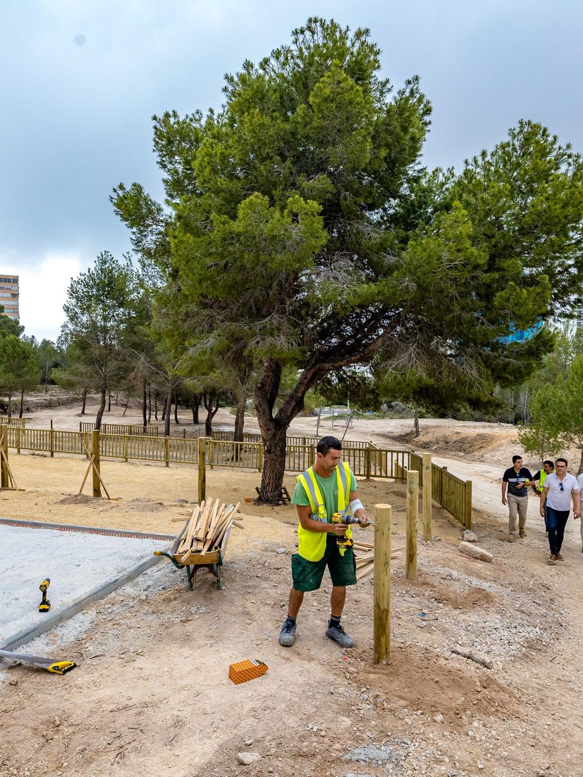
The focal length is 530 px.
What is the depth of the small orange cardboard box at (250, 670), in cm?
388.1
